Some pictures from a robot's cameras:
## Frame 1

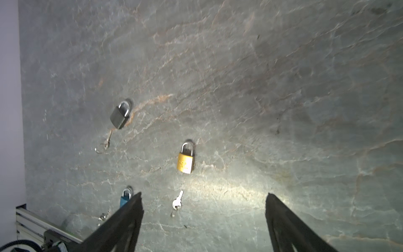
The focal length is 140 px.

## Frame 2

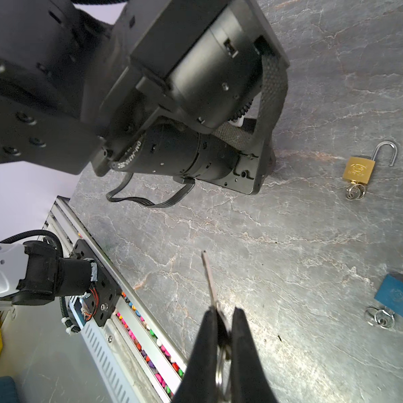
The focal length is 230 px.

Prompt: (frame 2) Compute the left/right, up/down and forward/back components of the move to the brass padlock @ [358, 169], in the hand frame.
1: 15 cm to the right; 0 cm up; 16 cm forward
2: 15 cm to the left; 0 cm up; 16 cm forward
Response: 1

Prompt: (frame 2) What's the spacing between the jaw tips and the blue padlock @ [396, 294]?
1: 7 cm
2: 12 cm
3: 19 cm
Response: 3

